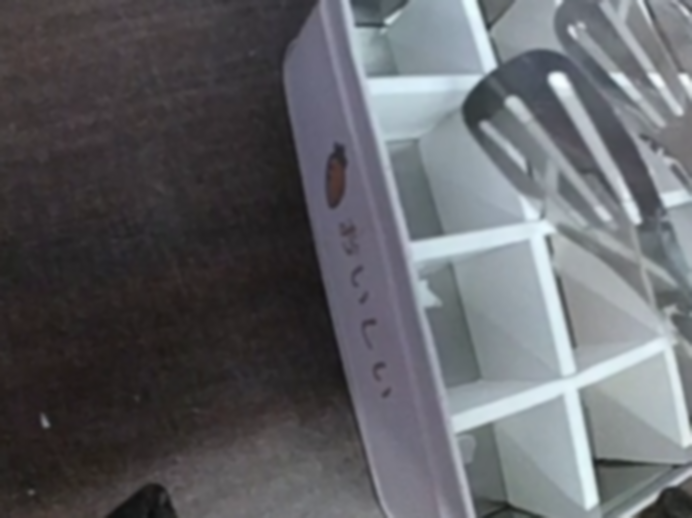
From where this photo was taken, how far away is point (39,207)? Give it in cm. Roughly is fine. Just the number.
17
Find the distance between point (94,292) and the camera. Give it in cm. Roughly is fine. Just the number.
17
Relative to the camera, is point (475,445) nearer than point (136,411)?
no
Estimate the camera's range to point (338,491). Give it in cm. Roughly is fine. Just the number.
19
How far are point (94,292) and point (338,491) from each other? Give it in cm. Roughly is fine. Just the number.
10
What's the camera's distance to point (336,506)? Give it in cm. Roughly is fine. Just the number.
18
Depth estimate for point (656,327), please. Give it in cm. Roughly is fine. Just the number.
18
